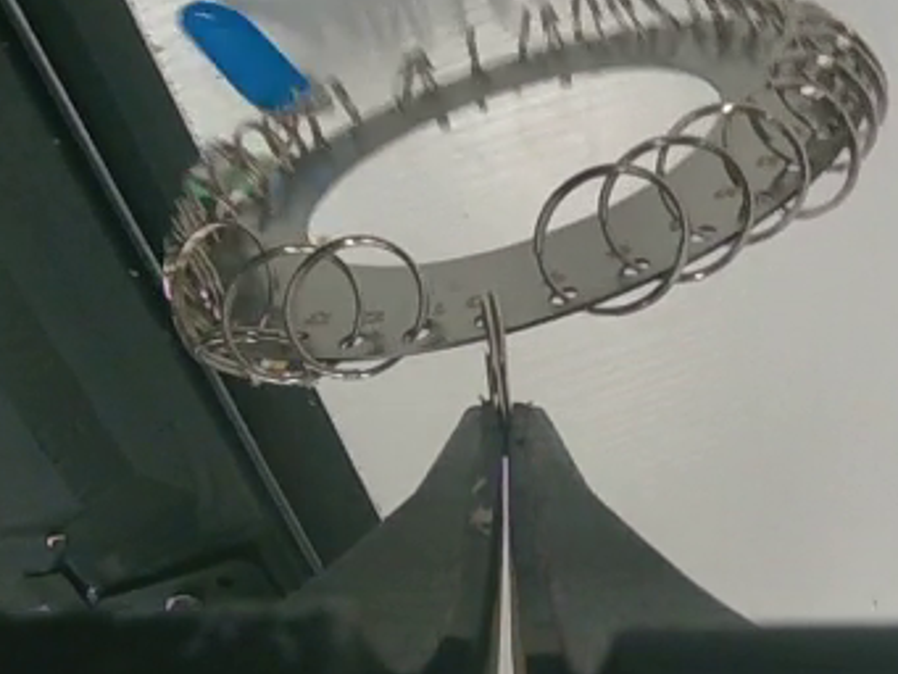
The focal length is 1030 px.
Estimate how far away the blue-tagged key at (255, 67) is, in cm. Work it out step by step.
Actual size: about 4.1 cm
Opposite edges: (192, 3), (294, 106)
Apparent size = sqrt((294 - 192)^2 + (106 - 3)^2) = 145 px
Depth = focal length * actual size / apparent size = 1030 * 4.1 / 145 = 29.1 cm
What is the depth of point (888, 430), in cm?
40.1
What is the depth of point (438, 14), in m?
0.308
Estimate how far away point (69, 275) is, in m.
0.336
